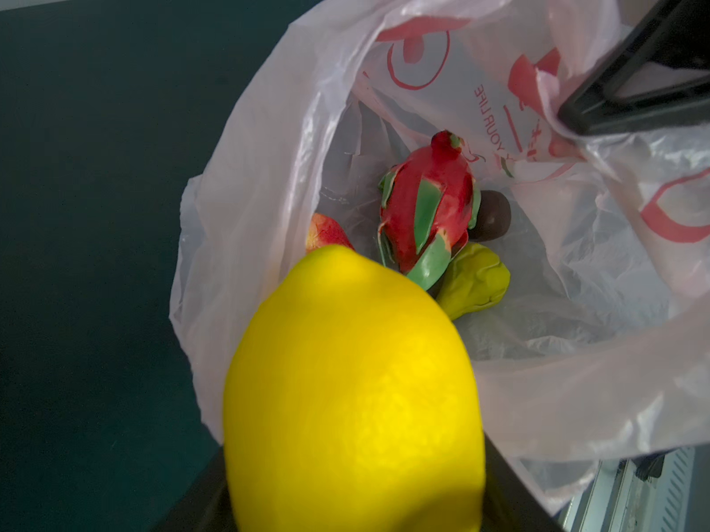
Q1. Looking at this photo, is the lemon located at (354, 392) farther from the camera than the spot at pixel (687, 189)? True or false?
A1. False

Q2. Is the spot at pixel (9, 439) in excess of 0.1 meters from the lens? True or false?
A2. True

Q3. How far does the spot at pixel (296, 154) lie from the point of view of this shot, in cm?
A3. Somewhere near 9.6 centimeters.

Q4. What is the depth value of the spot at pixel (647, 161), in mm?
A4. Maybe 104 millimeters.

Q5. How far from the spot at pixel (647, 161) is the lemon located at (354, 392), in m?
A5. About 0.126 meters.

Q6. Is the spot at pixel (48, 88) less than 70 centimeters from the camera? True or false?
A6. True

